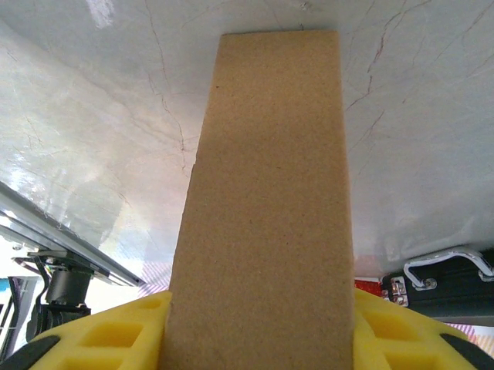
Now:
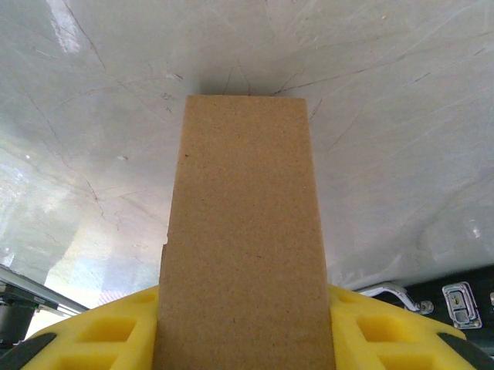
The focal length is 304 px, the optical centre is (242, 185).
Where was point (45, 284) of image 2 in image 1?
[103, 250]
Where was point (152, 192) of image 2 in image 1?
hidden
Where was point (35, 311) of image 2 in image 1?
[91, 277]
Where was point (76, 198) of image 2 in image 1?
[162, 149]
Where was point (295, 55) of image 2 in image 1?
out of view
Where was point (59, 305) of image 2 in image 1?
[110, 273]
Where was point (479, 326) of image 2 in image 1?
out of view
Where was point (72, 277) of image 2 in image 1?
[132, 242]
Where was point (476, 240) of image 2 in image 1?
out of view
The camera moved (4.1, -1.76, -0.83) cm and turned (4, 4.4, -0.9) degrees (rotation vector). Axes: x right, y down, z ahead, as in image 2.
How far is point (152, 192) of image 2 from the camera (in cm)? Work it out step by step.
Same point in image 1: hidden, so can't triangulate
Depth by eye ≈ 17.5 cm
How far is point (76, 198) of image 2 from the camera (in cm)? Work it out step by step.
Same point in image 1: (162, 149)
Lens distortion: small
Without the rotation = (162, 149) rotated by (-4, -4.4, 0.9) degrees = (137, 168)
Disparity in x = 137 - 76 = 61 px
Pixels from centre = 137 - 242 = -105 px
Depth = (focal length · move right - pixels from centre · move ahead) / disparity = (304 · 4.1 - (-105) · (-0.83)) / 61 = (1246.4 - 87.15) / 61 = 1159.25 / 61 = 19.0 cm
